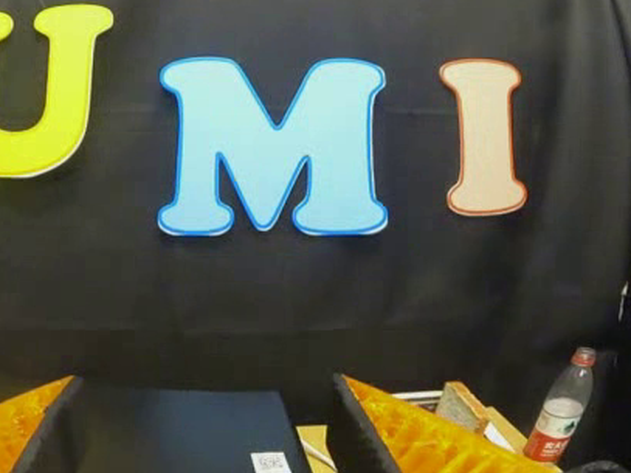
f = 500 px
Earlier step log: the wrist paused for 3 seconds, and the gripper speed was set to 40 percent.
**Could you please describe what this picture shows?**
Large colourful letters hang on a black cloth backdrop, with orange gripper fingers, a dark flat-topped object and some clutter along the bottom of the view.

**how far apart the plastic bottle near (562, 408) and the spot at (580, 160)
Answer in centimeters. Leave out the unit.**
50.1

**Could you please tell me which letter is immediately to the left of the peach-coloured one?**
The blue letter M is immediately to its left.

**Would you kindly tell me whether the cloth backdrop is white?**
No, it is black.

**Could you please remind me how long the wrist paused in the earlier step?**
3 seconds.

